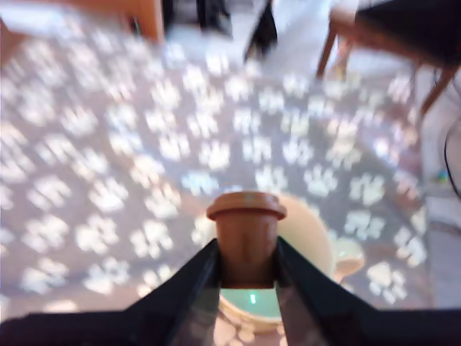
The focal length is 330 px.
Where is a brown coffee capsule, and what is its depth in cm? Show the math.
Location: (245, 216)
Edges: (246, 192), (246, 288)
Size in the image = 288 - 192 = 96 px
True size: about 3.3 cm
Depth = focal length * true size / size in the image = 330 * 3.3 / 96 = 11.3 cm
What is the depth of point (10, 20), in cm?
48.5
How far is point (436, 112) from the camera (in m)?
1.506
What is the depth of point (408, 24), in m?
0.243
